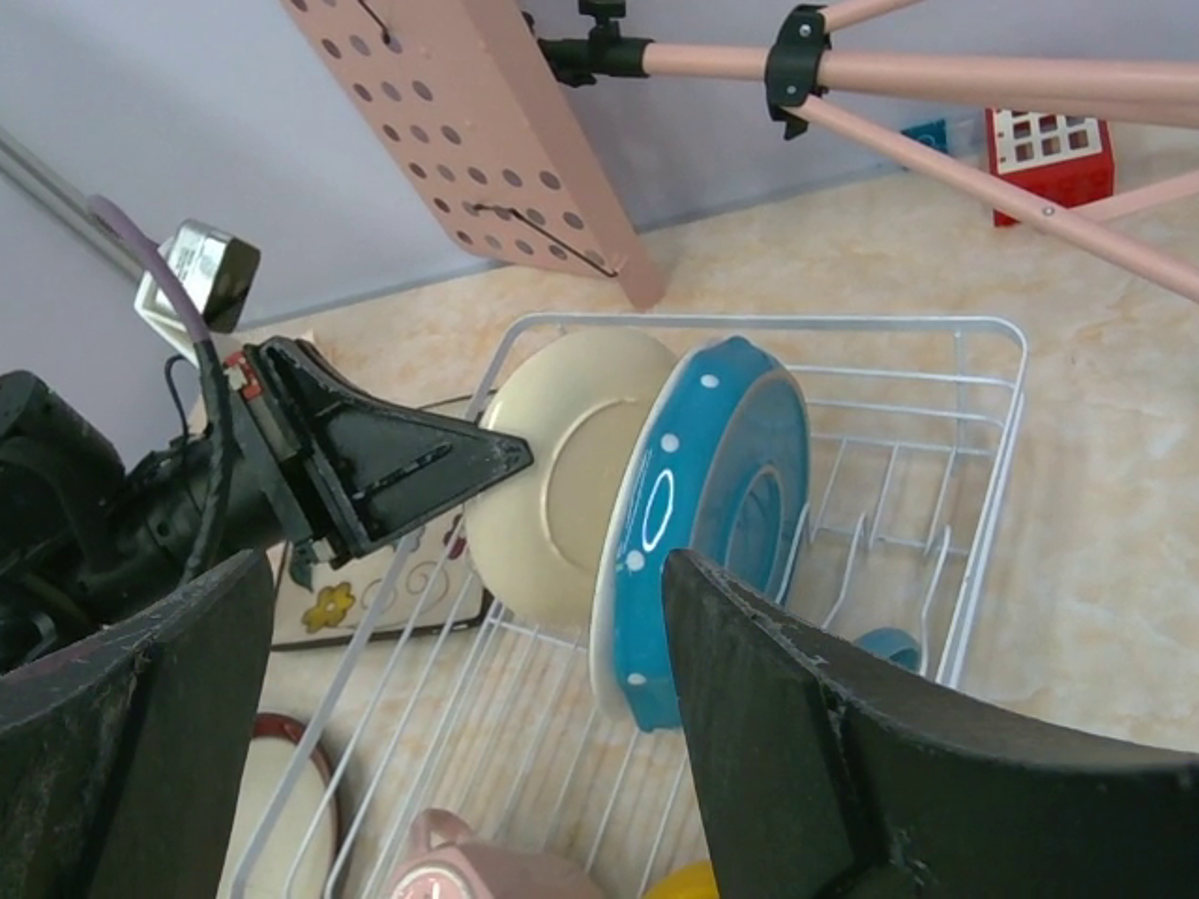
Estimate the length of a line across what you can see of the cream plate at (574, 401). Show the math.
Actual size ≈ 13.4 cm
Edge pixels: (506, 604), (599, 329)
Apparent size = sqrt((599 - 506)^2 + (604 - 329)^2) = 290 px
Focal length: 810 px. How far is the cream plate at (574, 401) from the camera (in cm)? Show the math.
Depth = focal length * actual size / apparent size = 810 * 13.4 / 290 = 37.4 cm
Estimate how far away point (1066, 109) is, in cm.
41.4
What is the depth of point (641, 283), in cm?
64.8
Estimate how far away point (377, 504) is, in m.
0.348
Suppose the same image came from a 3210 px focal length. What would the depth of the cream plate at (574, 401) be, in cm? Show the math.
Depth = focal length * actual size / apparent size = 3210 * 13.4 / 290 = 148.3 cm
